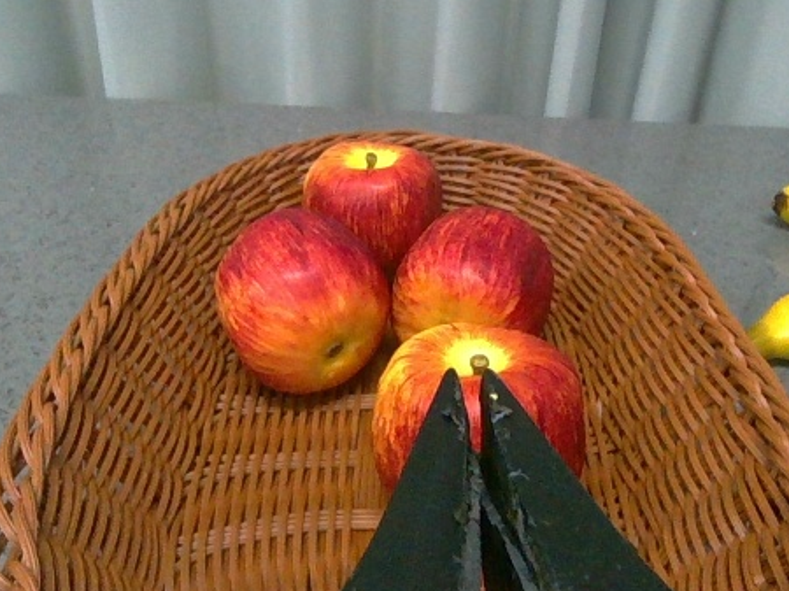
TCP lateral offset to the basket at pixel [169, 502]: left 87 millimetres
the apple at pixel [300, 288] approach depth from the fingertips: 138 millimetres
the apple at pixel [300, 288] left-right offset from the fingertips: left 44 millimetres
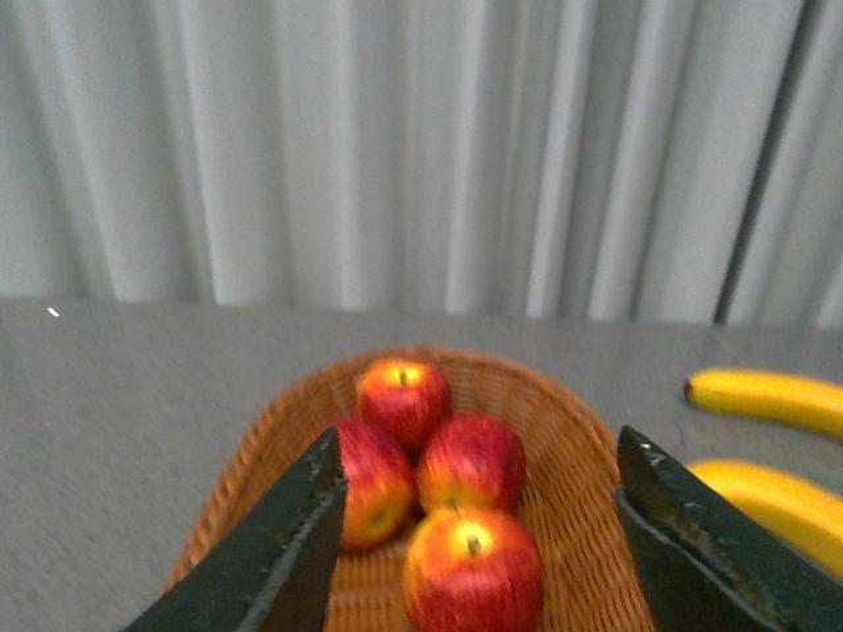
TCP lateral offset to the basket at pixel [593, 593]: right 83 millimetres
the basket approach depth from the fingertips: 92 millimetres
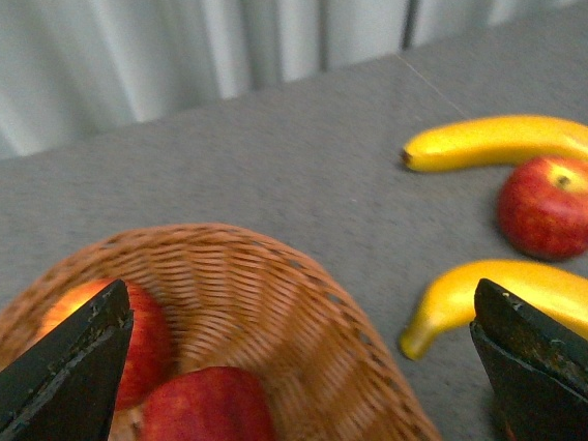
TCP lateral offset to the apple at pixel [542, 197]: right 181 millimetres
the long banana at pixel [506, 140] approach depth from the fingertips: 248 millimetres
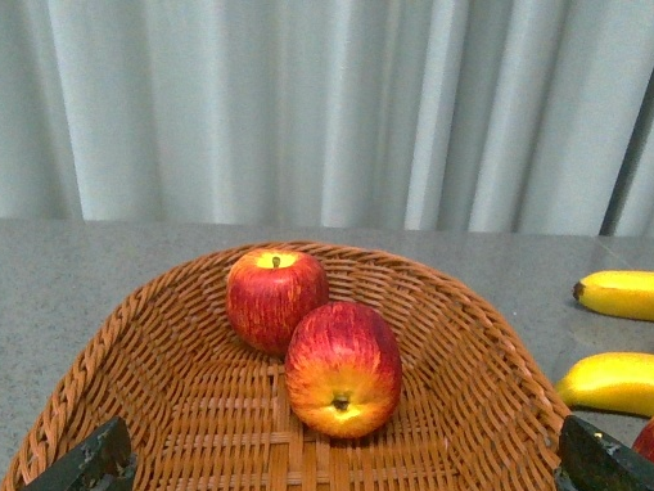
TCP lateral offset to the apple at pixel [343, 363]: right 17 millimetres
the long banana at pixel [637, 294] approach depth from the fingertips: 300 millimetres
